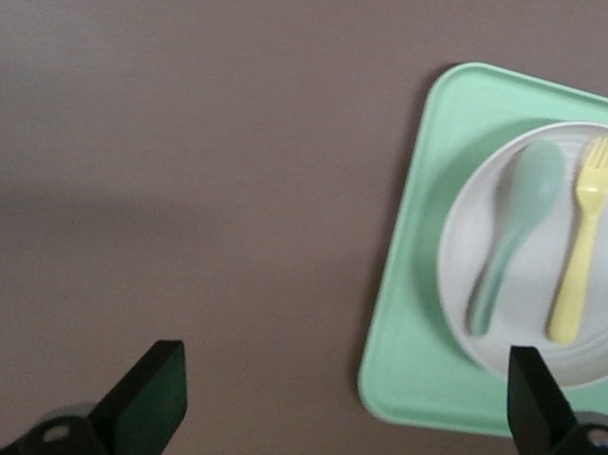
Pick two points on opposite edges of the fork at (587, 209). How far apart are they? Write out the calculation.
True span ~ 15.6 cm
Edge pixels: (558, 342), (604, 137)
Span in the image = sqrt((604 - 558)**2 + (342 - 137)**2) = 210 px
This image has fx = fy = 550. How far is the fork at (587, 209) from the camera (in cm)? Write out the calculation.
Distance = focal length * true span / span in the image = 550 * 15.6 / 210 = 40.9 cm
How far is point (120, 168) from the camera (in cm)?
35.0
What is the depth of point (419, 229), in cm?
38.9
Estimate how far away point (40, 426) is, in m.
0.105
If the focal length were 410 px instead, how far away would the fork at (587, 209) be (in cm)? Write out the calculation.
Distance = focal length * true span / span in the image = 410 * 15.6 / 210 = 30.5 cm
